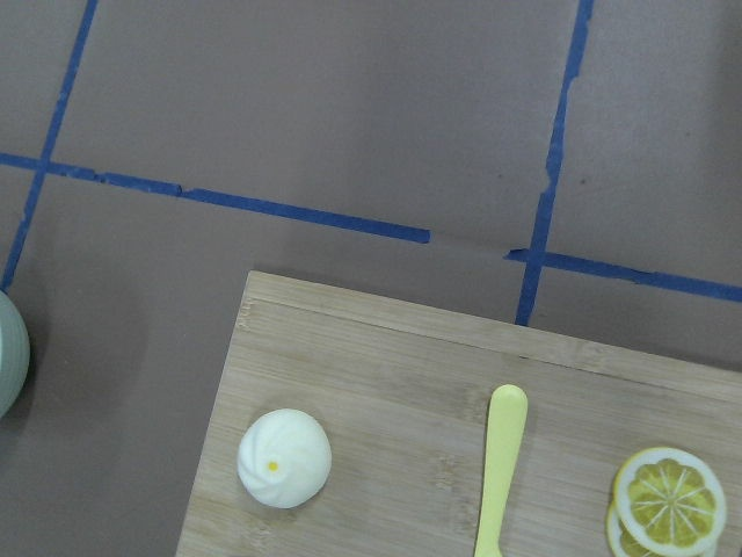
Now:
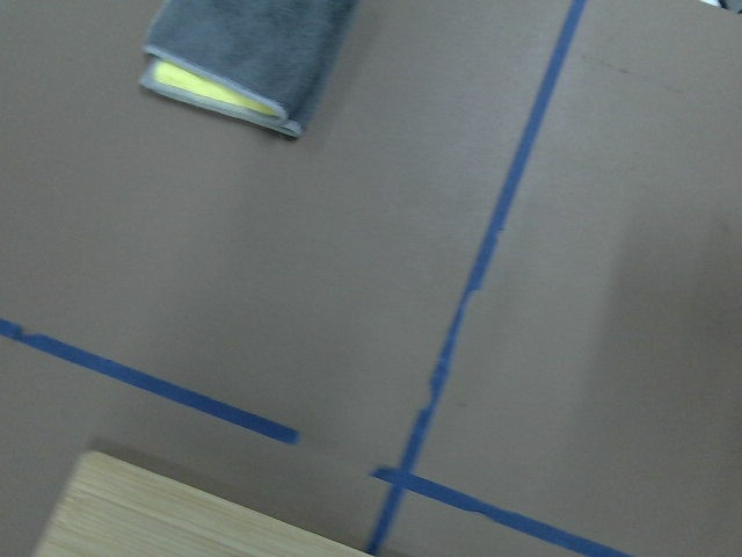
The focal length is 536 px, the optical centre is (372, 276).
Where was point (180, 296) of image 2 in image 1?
[307, 135]
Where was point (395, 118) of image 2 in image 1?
out of view
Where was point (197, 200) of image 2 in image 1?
[309, 54]
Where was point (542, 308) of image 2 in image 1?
[648, 80]
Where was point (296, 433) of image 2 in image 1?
[428, 232]
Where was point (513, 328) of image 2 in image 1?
[622, 104]
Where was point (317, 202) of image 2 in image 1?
[413, 32]
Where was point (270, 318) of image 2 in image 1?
[389, 139]
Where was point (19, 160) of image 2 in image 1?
[159, 56]
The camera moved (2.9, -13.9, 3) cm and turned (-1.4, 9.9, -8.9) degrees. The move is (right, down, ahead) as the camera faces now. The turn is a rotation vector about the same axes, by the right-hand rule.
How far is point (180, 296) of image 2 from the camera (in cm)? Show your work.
Match in image 1: (307, 135)
Lens distortion: small
With the camera's turn undone = (307, 135) rotated by (1.4, -9.9, 8.9) degrees = (235, 100)
Disparity in y = 100 − 296 = -196 px
Pixels from centre = 100 − 276 = -176 px
Depth = (focal length × move down − pixels from centre × move ahead) ÷ disparity = (536 × (-13.9) − (-176) × 3) ÷ (-196) = (-7450.4 − (-528)) ÷ (-196) = -6922.4 ÷ (-196) = 35.3 cm
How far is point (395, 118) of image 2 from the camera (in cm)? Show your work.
Match in image 1: out of view, so can't triangulate
Depth ≈ 38.0 cm
